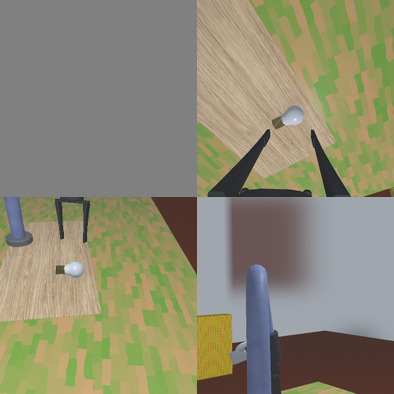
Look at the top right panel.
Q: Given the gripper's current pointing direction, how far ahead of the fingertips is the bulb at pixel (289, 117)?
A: 6.0 centimeters
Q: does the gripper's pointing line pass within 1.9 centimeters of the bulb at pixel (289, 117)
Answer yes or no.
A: yes
